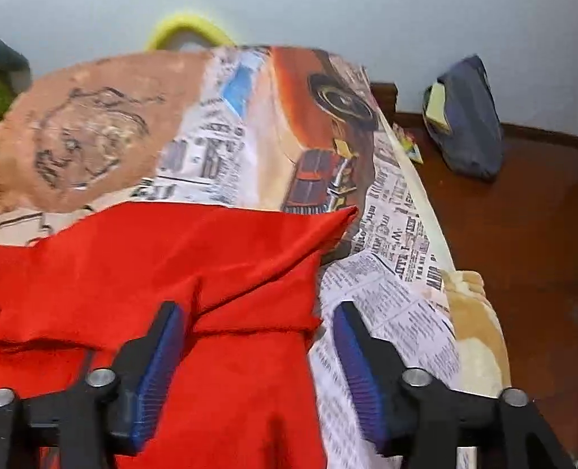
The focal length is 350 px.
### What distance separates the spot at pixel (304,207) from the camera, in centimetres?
45.8 cm

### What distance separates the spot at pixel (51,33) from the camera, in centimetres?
109.5 cm

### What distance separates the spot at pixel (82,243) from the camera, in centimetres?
36.2 cm

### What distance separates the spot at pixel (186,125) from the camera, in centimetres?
50.5 cm

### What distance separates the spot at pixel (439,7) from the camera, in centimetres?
106.6 cm

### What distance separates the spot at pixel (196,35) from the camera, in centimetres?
118.1 cm

